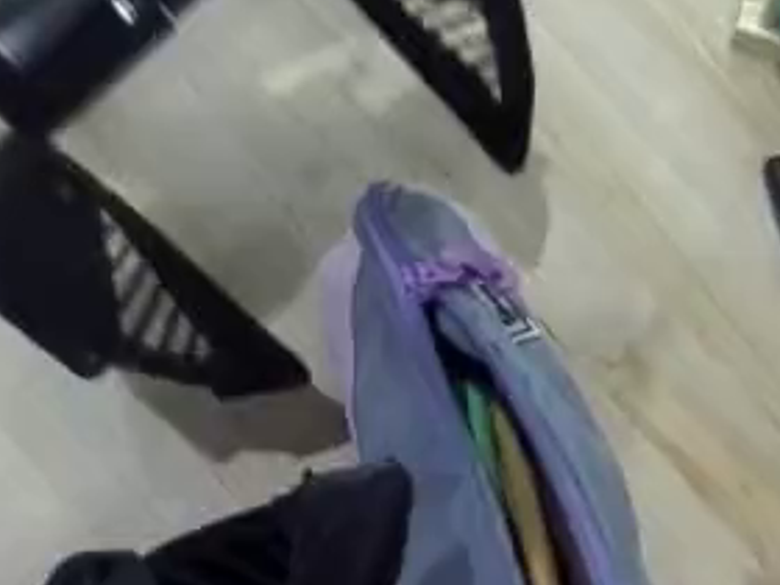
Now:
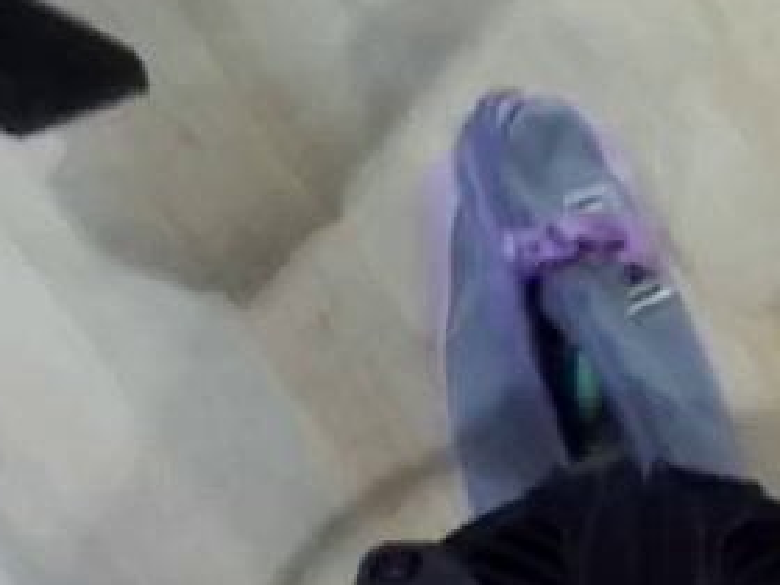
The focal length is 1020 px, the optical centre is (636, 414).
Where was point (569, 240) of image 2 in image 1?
[456, 267]
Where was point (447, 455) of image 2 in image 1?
hidden
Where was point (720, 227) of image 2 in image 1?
[575, 297]
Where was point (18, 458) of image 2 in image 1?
out of view
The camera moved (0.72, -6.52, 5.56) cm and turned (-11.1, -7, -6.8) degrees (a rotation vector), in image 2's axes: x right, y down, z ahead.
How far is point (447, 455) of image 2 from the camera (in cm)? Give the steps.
Match in image 1: hidden, so can't triangulate
Estimated depth ≈ 35.0 cm
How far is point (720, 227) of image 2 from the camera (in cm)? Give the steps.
Match in image 1: (575, 297)
Lens distortion: small
Corrected for the turn = (575, 297) rotated by (11.1, 7, 6.8) degrees = (727, 90)
Shift in y = 90 − 227 = -137 px
Pixels from centre = 90 − 414 = -324 px
Depth = (focal length × move down − pixels from centre × move ahead) / shift = (1020 × (-6.52) − (-324) × 5.56) / (-137) = (-6650.4 − (-1801.44)) / (-137) = -4848.96 / (-137) = 35.4 cm
